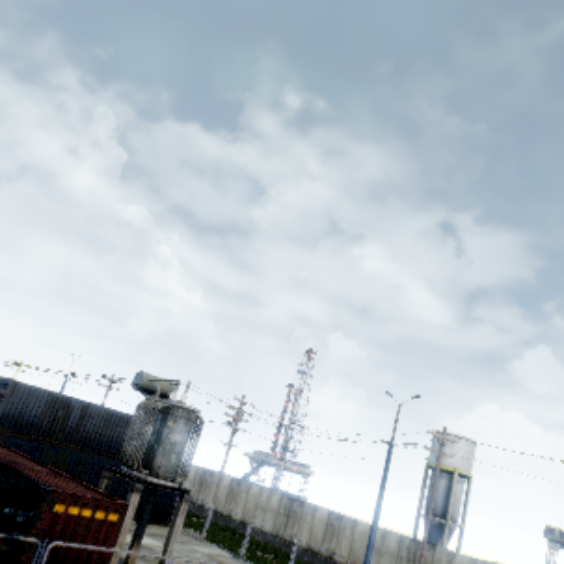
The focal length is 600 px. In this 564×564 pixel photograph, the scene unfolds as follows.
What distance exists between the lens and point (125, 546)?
2910cm

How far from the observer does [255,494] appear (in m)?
47.1

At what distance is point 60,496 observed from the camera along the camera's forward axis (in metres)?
17.7

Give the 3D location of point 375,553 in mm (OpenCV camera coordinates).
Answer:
(5922, 17182, 37812)

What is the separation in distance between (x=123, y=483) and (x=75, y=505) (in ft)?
66.5

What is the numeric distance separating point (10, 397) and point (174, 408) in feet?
56.5

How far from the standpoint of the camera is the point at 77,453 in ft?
124

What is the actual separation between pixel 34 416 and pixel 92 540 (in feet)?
65.7

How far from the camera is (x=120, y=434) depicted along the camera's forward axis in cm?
3981

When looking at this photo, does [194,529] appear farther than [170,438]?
Yes

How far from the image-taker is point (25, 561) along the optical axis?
1699 cm

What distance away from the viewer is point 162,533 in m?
36.1

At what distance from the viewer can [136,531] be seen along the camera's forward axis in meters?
23.6

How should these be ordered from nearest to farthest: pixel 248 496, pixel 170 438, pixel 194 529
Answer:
pixel 170 438 < pixel 194 529 < pixel 248 496

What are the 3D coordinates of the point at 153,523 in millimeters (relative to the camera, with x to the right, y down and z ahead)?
(-8030, 15352, 38406)

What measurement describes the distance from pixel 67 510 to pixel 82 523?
0.67m

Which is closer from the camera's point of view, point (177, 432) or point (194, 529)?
point (177, 432)

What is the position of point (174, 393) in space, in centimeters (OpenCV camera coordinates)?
(-432, 457, 2439)

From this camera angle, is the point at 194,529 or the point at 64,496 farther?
the point at 194,529

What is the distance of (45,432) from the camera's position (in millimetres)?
36599

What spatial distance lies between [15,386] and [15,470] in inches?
682

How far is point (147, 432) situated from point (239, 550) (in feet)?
67.8

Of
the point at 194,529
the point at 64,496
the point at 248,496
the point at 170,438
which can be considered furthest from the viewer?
the point at 248,496
